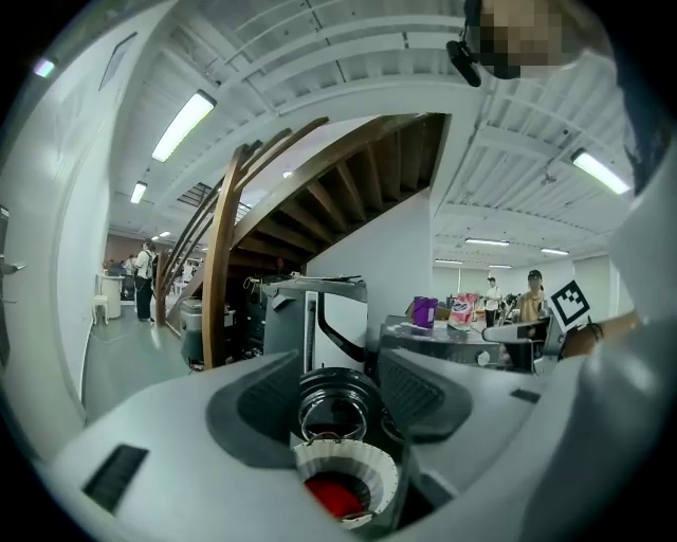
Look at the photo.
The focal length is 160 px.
Q: Depth estimate for pixel (234, 148), please. In meters, please. Roughly is fine.
A: 1.3 m.
Q: As seen in the photo, which lies farther from the camera: pixel (199, 227) or pixel (205, 284)?
A: Pixel (199, 227).
Q: Pixel (457, 230) vs pixel (410, 173): is the first one nearer the camera? (Y/N)
A: N.
Q: Please tell me whether pixel (318, 397) or pixel (367, 184) is farther from the camera.
A: Pixel (367, 184).
Q: I'd like to know the distance between pixel (457, 230) and pixel (199, 227). In meters, please. Roughly is fine.
A: 4.9 m.
